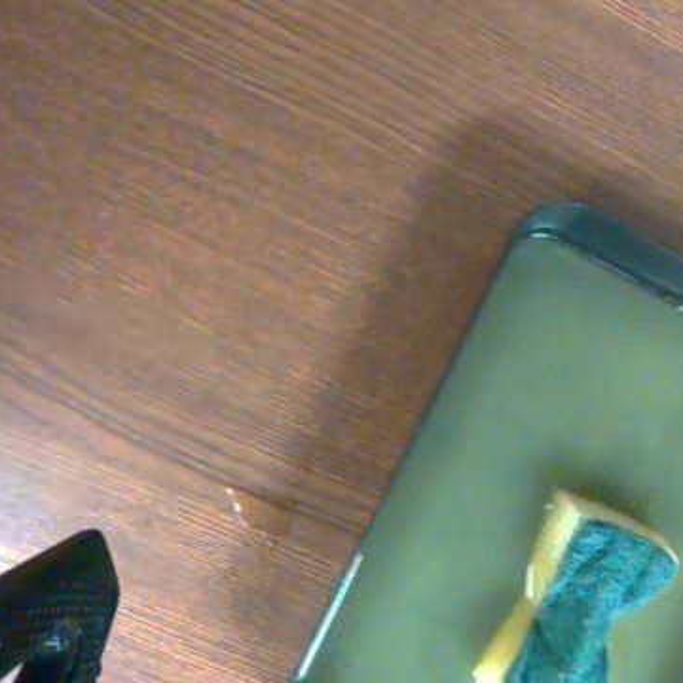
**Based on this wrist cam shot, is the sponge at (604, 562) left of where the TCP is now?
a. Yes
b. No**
b. No

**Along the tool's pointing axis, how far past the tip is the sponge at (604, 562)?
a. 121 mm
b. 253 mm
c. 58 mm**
a. 121 mm

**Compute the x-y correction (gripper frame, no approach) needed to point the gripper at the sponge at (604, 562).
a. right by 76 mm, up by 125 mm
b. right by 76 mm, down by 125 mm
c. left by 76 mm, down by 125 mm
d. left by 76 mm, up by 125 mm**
b. right by 76 mm, down by 125 mm

